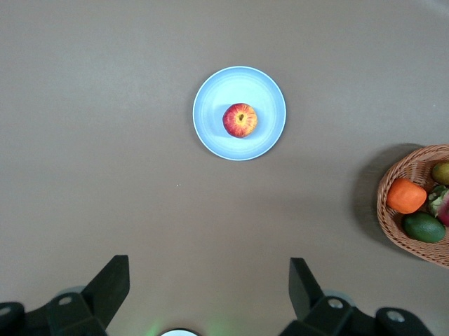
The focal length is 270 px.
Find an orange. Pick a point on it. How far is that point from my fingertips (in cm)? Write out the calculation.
Where the fingertips would meet: at (209, 273), depth ≈ 16.4 cm
Orange: at (405, 196), depth ≈ 56.1 cm
Forward = object depth − fingertip depth = 56.1 − 16.4 = 39.7 cm
Right of the fingertips ≈ 38.3 cm
Down from the fingertips ≈ -1.0 cm
Distance = √(forward² + right² + down²) = √(39.7² + 38.3² + (-1.0)²) = 55.2 cm
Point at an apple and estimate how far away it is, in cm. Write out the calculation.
Position in the image: (239, 117)
Edges: (228, 108), (252, 131)
Span in the image = √((252 − 228)² + (131 − 108)²) = 33 px
Physical span ≈ 6.7 cm
Depth = focal length × physical span / span in the image = 270 × 6.7 / 33 = 54.8 cm
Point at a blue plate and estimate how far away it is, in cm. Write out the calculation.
Position in the image: (236, 84)
Edges: (239, 66), (239, 159)
Span in the image = 159 − 66 = 93 px
Physical span ≈ 19.7 cm
Depth = focal length × physical span / span in the image = 270 × 19.7 / 93 = 57.2 cm
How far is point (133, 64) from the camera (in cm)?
58.5
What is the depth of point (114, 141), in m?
0.616
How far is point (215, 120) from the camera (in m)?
0.603
